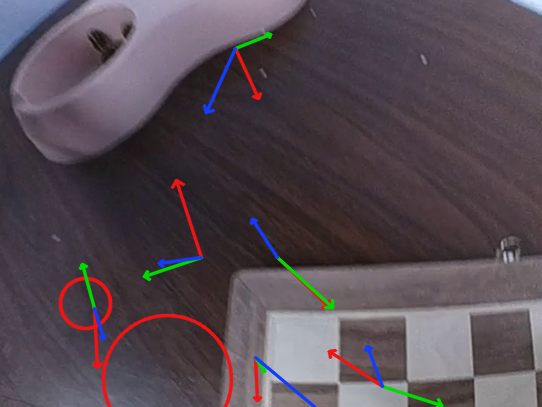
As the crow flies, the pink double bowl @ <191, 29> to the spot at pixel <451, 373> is 299 millimetres.
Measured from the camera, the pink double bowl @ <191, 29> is 303 millimetres away.
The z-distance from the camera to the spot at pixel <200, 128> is 288 millimetres.
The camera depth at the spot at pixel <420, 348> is 162 millimetres.
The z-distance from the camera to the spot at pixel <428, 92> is 259 millimetres.
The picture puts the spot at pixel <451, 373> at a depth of 154 millimetres.
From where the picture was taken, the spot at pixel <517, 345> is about 151 millimetres away.
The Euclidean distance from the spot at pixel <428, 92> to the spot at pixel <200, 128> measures 164 millimetres.
